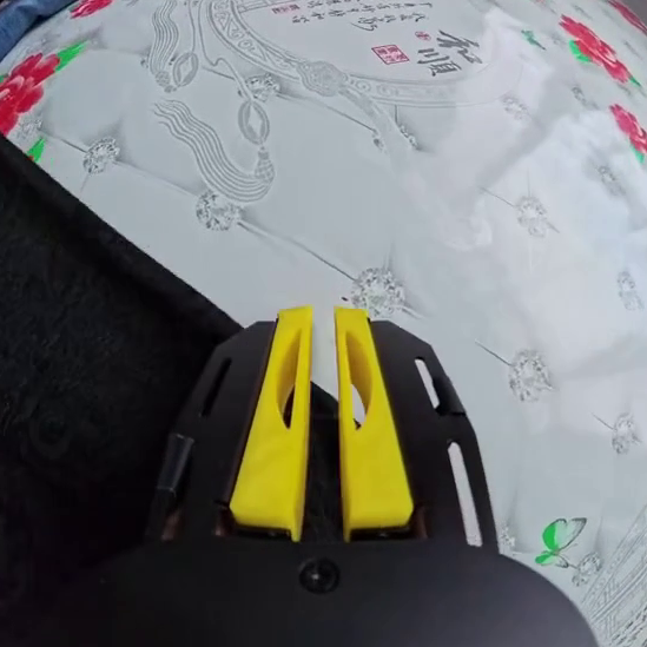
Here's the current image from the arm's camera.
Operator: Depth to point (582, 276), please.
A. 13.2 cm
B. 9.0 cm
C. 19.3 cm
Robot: C
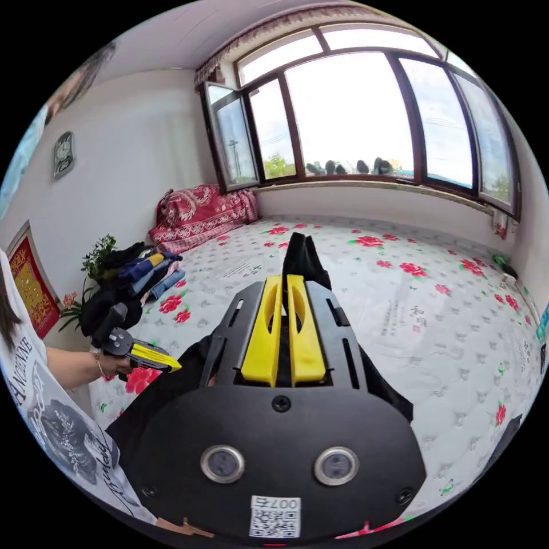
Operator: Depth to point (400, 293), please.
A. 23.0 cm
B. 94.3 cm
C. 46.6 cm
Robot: C
